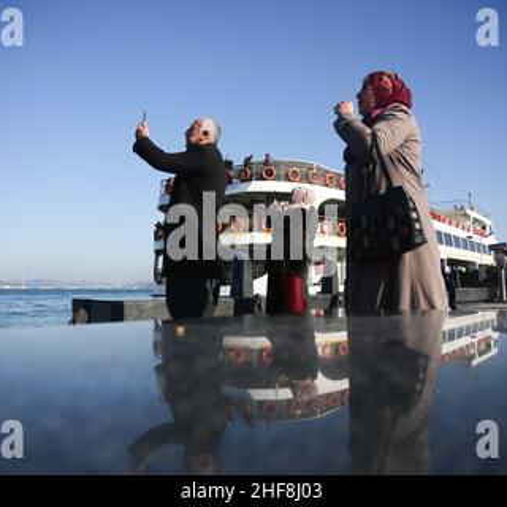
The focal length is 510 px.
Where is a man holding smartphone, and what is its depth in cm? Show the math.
Position in the image: (190, 190)
Edges: (187, 129), (195, 316)
Size in pixels = sqrt((195 - 187)**2 + (316 - 129)**2) = 187 px
Real size ~ 149.7 cm
Depth = focal length * real size / size in pixels = 510 * 149.7 / 187 = 408.3 cm
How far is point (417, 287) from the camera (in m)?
3.50
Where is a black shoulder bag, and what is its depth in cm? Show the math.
Position in the image: (384, 219)
Edges: (374, 137), (384, 260)
Size in pixels = sqrt((384 - 374)**2 + (260 - 137)**2) = 123 px
Real size ~ 83.4 cm
Depth = focal length * real size / size in pixels = 510 * 83.4 / 123 = 345.8 cm
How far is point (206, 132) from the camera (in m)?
4.31
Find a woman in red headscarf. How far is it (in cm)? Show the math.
Position in the image: (404, 170)
Edges: (376, 72), (401, 309)
Size in pixels = sqrt((401 - 376)**2 + (309 - 72)**2) = 238 px
Real size ~ 168.7 cm
Depth = focal length * real size / size in pixels = 510 * 168.7 / 238 = 361.5 cm
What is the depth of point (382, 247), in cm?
344.2
